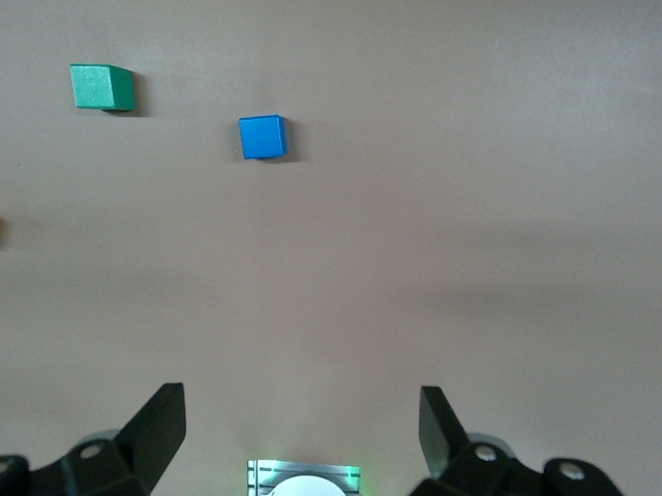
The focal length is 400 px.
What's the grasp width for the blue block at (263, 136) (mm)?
55 millimeters.
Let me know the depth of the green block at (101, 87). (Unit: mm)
473 millimeters.
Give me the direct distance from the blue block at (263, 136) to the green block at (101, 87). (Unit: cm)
20.0 centimeters.
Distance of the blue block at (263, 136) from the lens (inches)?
19.1 inches.
